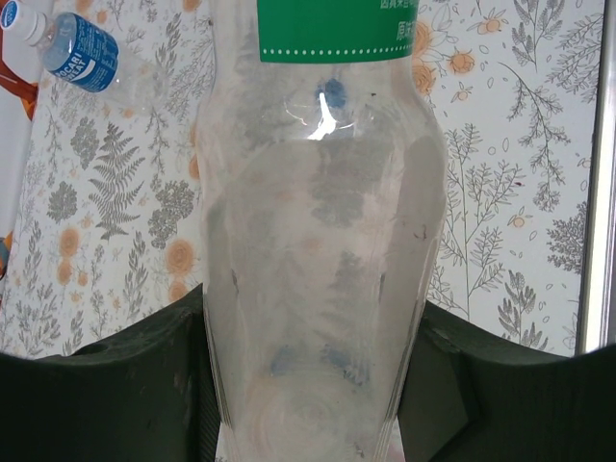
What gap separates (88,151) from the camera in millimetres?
512

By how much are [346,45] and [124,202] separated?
47.5cm

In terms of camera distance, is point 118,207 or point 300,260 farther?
point 118,207

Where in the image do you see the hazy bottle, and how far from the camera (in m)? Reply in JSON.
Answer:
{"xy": [322, 289], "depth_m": 0.077}

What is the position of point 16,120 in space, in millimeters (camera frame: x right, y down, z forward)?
(-449, -173, 583)

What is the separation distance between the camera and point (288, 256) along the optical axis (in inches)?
2.92

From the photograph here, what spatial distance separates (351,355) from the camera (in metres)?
0.087

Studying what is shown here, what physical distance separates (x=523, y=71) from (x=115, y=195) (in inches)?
18.30

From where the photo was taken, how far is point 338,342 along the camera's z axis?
85mm

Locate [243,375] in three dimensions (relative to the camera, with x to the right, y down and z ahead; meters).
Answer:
(-0.015, 0.036, 0.095)

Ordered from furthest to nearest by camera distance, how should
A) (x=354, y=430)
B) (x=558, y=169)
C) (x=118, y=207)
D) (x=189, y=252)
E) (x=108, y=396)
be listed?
1. (x=118, y=207)
2. (x=189, y=252)
3. (x=558, y=169)
4. (x=354, y=430)
5. (x=108, y=396)

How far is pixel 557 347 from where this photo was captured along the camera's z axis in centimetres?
27.9

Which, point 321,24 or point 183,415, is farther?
point 183,415

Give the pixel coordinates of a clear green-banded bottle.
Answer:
(318, 241)

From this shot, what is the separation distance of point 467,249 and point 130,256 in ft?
1.244

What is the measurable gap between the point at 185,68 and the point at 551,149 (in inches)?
15.76

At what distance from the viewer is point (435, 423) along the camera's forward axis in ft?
0.275

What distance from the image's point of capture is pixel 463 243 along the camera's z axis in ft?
1.025

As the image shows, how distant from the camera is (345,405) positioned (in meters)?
0.094
